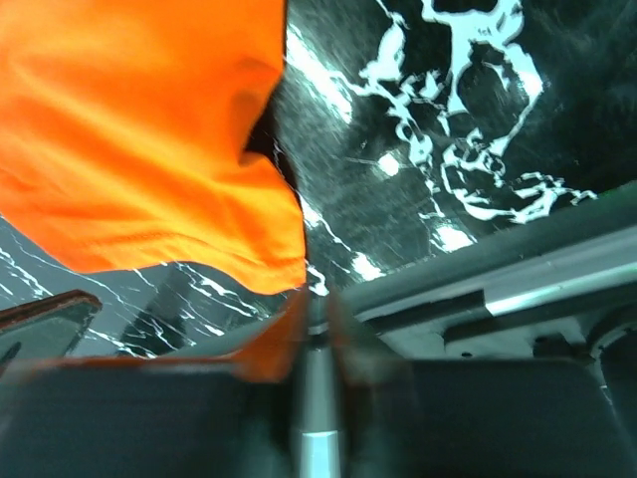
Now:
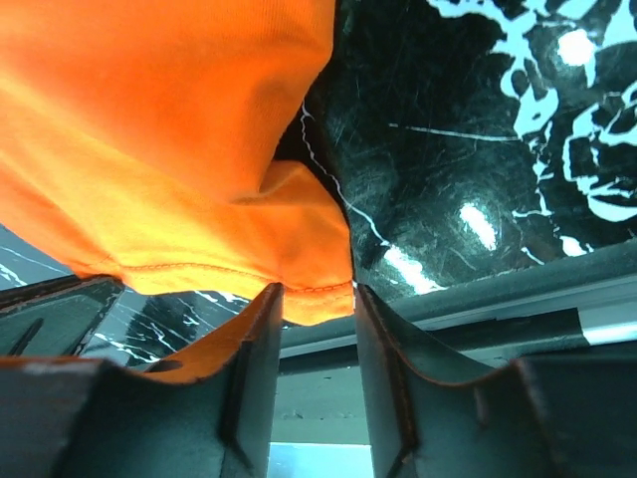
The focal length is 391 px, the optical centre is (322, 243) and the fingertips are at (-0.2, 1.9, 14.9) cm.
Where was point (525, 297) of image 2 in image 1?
[448, 283]
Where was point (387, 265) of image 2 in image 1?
[341, 257]
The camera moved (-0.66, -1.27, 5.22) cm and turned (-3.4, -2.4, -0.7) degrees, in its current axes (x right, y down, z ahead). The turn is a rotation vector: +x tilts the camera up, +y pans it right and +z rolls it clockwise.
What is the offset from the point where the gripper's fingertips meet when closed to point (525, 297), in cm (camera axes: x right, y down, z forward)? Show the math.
In image 1: (448, 283)
Lens distortion: small
Corrected for the turn = (448, 283) rotated by (3.4, 2.4, 0.7) degrees = (465, 262)
Shift in x = 465 - 525 = -60 px
Pixels from centre = 465 - 322 = 143 px
Depth = (focal length * move right - pixels from centre * move ahead) / shift = (391 * (-0.66) - 143 * 5.22) / (-60) = (-258.06 - 746.46) / (-60) = -1004.52 / (-60) = 16.7 cm
Right of the camera = (x - centre x) * depth / focal length = (525 - 322) * 16.7 / 391 = 8.7 cm
Down from the camera = (y - centre y) * depth / focal length = (297 - 243) * 16.7 / 391 = 2.3 cm
From the fingertips = (right, down, depth) - fingertips = (8.7, 2.3, 16.7) - (-0.2, 1.9, 14.9) = (8.9, 0.4, 1.8) cm
If I closed now, would that point be between the fingertips? no
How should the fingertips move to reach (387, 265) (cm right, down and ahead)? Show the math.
In image 1: (341, 257)
Lens distortion: small
Corrected for the turn = (341, 257) rotated by (3.4, 2.4, 0.7) degrees = (357, 234)
Shift in y = 234 - 265 = -31 px
Pixels from centre = 234 - 243 = -9 px
Depth = (focal length * move down - pixels from centre * move ahead) / shift = (391 * (-1.27) - (-9) * 5.22) / (-31) = (-496.57 - (-46.98)) / (-31) = -449.59 / (-31) = 14.5 cm
Right of the camera = (x - centre x) * depth / focal length = (387 - 322) * 14.5 / 391 = 2.4 cm
Down from the camera = (y - centre y) * depth / focal length = (265 - 243) * 14.5 / 391 = 0.8 cm
From the fingertips = (right, down, depth) - fingertips = (2.4, 0.8, 14.5) - (-0.2, 1.9, 14.9) = (2.6, -1.1, -0.4) cm
If I closed now, would that point be between the fingertips? maybe
